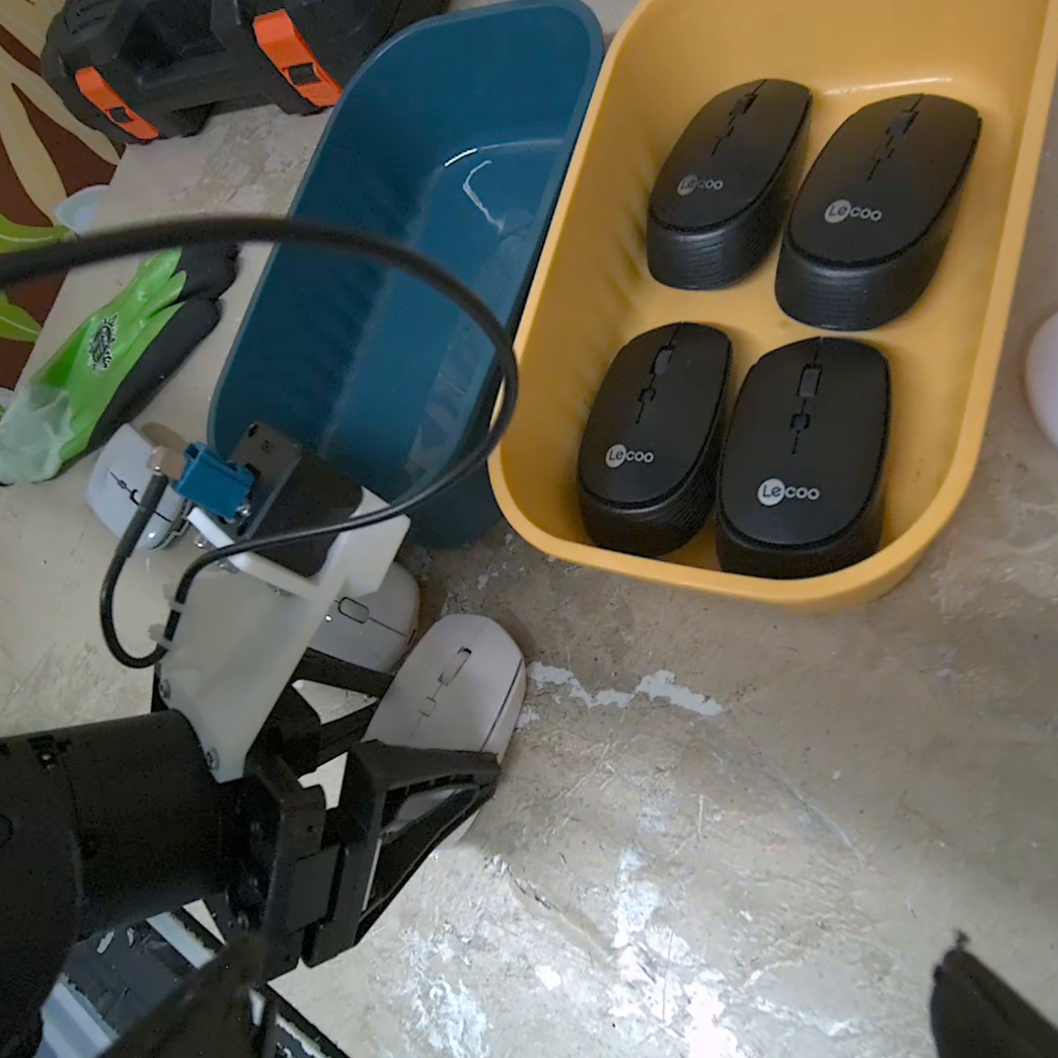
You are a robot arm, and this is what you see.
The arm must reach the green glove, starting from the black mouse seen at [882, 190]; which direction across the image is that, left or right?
left
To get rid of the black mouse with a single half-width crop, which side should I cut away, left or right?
right
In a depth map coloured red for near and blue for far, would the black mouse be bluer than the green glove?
no
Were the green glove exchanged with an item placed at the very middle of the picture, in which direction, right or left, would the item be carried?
left
